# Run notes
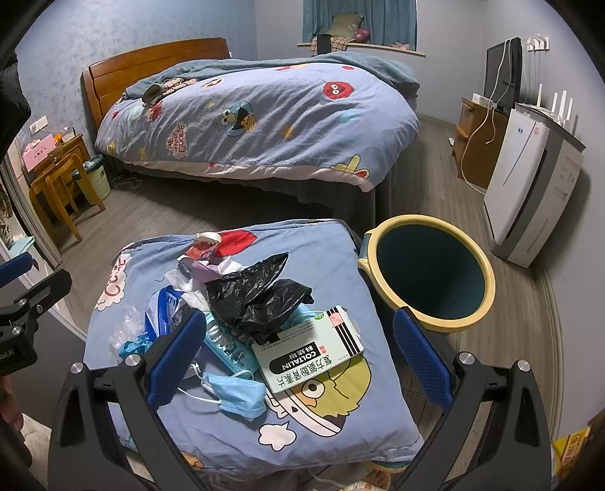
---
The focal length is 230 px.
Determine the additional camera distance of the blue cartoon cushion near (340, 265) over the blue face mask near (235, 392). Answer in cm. 17.1 cm
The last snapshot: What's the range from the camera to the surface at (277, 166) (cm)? 56.5 cm
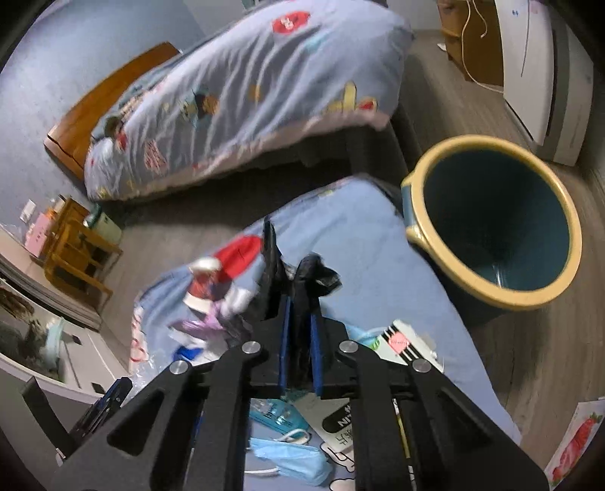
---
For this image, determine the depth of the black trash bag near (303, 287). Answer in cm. 11.6 cm
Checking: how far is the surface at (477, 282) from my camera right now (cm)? 17.1 cm
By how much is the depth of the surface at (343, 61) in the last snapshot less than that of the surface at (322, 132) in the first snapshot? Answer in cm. 24.3 cm
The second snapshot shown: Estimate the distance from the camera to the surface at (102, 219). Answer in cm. 109.1 cm
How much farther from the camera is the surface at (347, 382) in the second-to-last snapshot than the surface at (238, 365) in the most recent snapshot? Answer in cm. 19.1 cm
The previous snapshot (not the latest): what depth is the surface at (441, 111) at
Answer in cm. 204.7 cm
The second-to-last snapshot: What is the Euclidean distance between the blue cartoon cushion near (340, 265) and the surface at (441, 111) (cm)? 285.2 cm
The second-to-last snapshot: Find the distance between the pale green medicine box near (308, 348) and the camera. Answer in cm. 26.9 cm
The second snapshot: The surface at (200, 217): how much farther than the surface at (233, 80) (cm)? 48.3 cm
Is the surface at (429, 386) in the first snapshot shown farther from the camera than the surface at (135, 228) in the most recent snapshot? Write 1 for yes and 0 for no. 0
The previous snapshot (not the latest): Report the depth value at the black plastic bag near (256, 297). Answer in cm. 27.2 cm
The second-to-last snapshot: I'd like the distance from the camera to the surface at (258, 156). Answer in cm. 61.6 cm
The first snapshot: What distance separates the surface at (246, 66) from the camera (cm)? 77.5 cm
